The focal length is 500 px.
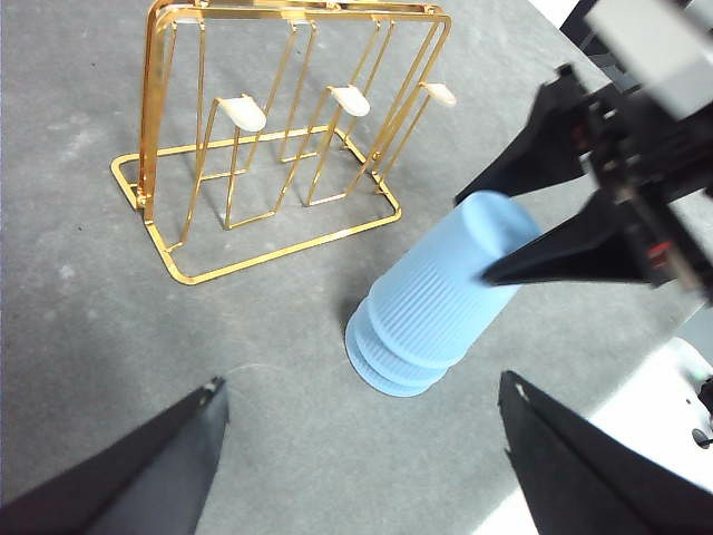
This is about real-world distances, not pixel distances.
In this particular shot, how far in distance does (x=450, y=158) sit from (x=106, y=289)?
15.60 inches

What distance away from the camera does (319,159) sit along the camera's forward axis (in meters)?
0.503

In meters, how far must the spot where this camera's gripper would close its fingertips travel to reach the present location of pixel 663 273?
0.166

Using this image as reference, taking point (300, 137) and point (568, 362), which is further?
point (300, 137)

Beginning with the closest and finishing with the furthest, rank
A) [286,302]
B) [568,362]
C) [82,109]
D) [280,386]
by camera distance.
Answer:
[280,386] < [286,302] < [82,109] < [568,362]

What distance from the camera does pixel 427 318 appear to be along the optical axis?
1.038ft

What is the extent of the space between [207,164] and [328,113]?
6.52 inches

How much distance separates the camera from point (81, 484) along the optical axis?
78 millimetres

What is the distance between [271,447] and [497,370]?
20.8cm

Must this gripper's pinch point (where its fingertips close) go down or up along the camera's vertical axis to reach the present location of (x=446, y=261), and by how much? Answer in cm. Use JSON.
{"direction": "up", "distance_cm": 3.4}

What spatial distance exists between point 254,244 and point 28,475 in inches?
8.40

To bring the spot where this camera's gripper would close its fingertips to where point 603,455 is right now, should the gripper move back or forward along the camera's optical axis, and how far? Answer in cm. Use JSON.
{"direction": "back", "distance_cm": 4.0}

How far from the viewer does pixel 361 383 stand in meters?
0.381

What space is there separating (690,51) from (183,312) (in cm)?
32.3

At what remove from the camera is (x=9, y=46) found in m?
0.432

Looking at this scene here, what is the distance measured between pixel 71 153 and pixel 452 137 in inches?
16.06

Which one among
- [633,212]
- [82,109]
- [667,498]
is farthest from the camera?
[82,109]

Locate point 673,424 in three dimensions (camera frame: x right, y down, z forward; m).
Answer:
(0.292, 0.148, 0.480)

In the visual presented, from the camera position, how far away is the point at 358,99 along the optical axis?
33.0cm

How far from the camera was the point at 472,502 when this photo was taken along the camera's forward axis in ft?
1.188

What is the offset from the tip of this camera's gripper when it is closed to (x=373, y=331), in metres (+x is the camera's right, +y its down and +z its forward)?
(0.005, 0.015, 0.235)

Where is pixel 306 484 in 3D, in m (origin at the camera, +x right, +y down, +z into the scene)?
(-0.037, 0.139, 0.326)

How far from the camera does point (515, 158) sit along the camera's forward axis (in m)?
0.300

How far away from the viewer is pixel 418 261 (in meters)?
0.314

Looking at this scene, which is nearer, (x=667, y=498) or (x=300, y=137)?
(x=667, y=498)

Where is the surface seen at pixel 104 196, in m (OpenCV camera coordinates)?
(-0.198, -0.054, 0.386)

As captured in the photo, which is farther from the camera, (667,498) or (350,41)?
(350,41)
